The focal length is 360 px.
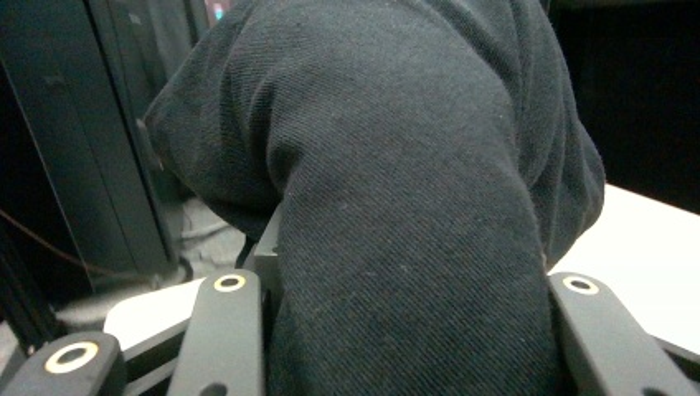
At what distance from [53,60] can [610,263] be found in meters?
1.490

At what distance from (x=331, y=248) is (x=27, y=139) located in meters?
1.478

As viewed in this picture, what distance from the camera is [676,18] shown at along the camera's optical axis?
3.850ft

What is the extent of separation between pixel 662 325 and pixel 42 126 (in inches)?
61.02

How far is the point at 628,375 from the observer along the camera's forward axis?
0.052 m

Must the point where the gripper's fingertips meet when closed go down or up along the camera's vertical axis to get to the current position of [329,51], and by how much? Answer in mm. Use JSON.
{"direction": "up", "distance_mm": 38}

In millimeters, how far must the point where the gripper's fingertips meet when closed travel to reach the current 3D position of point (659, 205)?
677

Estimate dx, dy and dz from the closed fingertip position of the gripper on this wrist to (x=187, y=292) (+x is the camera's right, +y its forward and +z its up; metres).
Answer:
(-0.212, 0.330, -0.110)

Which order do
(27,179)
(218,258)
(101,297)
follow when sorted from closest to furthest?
(27,179)
(101,297)
(218,258)

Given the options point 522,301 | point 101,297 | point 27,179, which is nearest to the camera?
point 522,301

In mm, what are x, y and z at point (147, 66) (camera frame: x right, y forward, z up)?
(-989, 1740, 643)

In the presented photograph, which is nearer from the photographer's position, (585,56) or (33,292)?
(33,292)

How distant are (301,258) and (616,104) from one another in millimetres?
1762

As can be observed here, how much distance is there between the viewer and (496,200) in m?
0.064

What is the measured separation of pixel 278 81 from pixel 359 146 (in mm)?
24

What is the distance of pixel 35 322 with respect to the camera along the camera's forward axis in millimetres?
1225

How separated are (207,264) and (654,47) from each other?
6.602 feet

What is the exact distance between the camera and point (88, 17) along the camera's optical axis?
1104 mm

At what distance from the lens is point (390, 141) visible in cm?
6.6

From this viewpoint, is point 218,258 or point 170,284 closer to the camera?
point 170,284

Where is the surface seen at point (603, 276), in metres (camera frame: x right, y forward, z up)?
(0.307, 0.431, -0.095)

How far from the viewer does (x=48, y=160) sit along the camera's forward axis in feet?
3.833

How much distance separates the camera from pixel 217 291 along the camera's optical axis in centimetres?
7.3

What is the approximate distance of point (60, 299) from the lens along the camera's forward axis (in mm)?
1326

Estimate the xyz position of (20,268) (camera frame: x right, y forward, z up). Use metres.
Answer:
(-1.095, 1.182, -0.232)

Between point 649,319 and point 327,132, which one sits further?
point 649,319

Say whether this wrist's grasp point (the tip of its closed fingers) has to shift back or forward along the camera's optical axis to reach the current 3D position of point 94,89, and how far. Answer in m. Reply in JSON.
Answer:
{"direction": "forward", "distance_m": 1.062}
